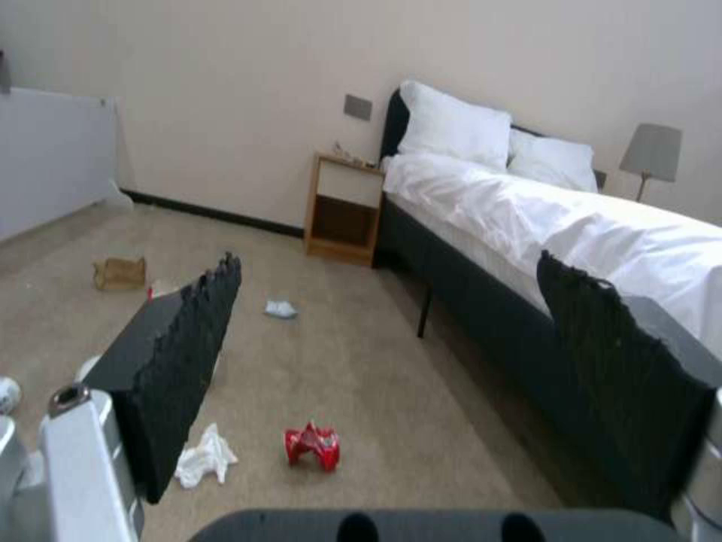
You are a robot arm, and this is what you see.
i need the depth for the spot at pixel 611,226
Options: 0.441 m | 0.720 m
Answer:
0.720 m
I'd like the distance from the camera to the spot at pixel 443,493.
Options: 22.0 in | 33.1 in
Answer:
33.1 in
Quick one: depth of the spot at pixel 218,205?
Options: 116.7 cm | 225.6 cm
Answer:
225.6 cm
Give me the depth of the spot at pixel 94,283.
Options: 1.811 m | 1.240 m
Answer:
1.240 m
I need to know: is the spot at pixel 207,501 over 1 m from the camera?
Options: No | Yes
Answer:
No
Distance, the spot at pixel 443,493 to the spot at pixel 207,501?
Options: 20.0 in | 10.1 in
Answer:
20.0 in
